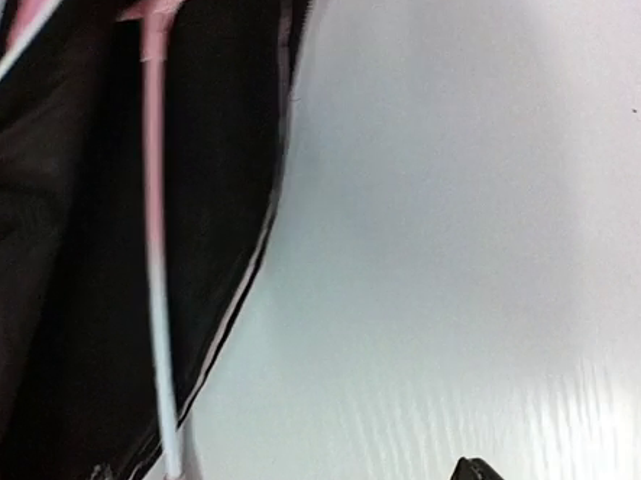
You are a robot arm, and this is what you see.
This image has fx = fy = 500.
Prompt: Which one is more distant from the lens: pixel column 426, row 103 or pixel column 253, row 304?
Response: pixel column 253, row 304

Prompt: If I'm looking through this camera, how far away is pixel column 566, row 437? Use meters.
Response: approximately 0.155 metres

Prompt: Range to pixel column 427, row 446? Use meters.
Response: approximately 0.177 metres

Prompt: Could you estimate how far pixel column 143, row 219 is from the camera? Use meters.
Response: approximately 0.197 metres

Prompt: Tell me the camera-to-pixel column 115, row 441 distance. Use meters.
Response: approximately 0.209 metres

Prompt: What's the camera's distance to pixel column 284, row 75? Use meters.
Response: approximately 0.184 metres

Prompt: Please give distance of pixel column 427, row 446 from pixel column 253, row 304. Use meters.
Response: approximately 0.090 metres

